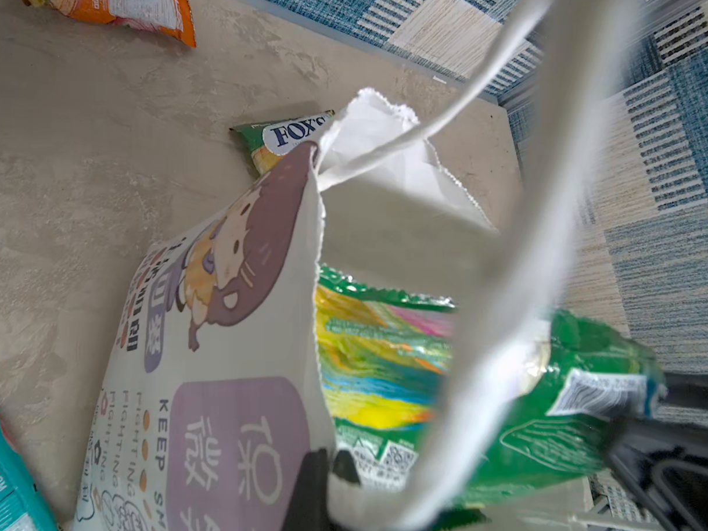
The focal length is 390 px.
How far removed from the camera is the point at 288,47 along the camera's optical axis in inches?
19.10

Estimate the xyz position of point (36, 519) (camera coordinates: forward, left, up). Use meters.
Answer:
(0.245, 0.208, -0.156)

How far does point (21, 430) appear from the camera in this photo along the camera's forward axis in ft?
0.858

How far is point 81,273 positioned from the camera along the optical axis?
299 mm

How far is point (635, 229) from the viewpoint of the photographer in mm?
700

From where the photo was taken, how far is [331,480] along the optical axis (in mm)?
82

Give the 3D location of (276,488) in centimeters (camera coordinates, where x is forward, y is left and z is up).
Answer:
(9.5, 1.9, -5.1)

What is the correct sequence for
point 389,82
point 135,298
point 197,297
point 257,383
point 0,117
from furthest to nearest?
point 389,82 > point 0,117 > point 135,298 > point 197,297 > point 257,383

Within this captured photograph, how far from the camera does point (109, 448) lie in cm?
21.2

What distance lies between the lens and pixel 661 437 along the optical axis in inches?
5.10

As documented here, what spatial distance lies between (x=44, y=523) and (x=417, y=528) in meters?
0.300

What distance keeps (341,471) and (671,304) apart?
2.534 ft

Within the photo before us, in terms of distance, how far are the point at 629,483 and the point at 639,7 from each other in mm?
802

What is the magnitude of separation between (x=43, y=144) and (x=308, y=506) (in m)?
0.360

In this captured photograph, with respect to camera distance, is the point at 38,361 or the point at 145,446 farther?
the point at 38,361

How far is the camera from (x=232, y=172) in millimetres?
400

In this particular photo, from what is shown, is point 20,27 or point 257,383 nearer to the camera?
point 257,383

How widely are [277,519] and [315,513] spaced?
1.03 inches

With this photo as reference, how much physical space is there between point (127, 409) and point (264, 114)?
0.340 m

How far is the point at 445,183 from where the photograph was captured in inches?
8.13

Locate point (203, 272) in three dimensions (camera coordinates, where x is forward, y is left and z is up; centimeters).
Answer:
(15.1, 6.1, -0.2)

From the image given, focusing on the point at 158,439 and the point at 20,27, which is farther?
the point at 20,27

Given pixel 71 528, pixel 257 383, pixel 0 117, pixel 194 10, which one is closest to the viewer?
pixel 257 383
